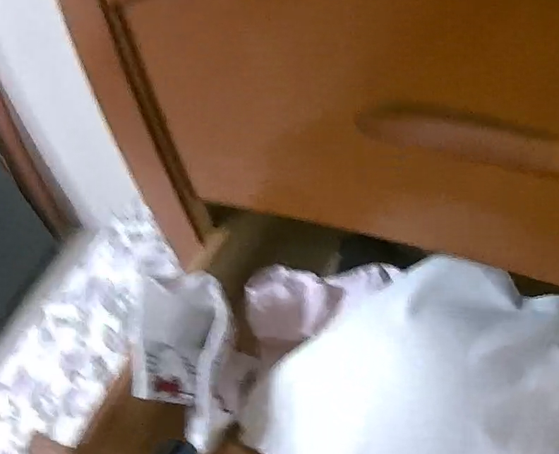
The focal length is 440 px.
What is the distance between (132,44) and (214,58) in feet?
0.198

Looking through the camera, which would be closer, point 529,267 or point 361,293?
point 529,267

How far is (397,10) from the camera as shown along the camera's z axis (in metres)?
0.142

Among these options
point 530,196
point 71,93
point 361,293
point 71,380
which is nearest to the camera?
point 530,196

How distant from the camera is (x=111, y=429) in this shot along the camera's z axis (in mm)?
240

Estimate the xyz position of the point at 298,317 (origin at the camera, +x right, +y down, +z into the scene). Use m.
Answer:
(0.013, 0.060, 0.283)

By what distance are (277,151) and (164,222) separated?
0.453 feet

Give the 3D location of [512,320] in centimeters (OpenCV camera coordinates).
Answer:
(12.9, 4.9, 21.2)

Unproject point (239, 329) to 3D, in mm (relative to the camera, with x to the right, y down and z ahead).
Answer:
(-31, 75, 318)

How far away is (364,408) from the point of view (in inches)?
8.23

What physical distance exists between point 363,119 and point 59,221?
5.689ft

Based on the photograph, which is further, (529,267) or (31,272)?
(31,272)

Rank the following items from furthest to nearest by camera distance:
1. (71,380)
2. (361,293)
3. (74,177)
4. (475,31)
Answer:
(74,177), (71,380), (361,293), (475,31)

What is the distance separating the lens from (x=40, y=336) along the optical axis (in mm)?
648

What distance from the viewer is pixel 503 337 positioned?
0.661 ft

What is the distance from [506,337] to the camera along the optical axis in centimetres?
20.2

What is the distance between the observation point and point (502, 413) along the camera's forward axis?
0.591 ft

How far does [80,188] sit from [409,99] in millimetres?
1481

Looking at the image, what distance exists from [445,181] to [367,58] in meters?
0.066

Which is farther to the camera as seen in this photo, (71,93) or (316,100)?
(71,93)

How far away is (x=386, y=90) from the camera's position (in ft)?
0.559

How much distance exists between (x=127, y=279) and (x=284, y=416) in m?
0.504

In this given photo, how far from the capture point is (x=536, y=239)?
17.4 centimetres
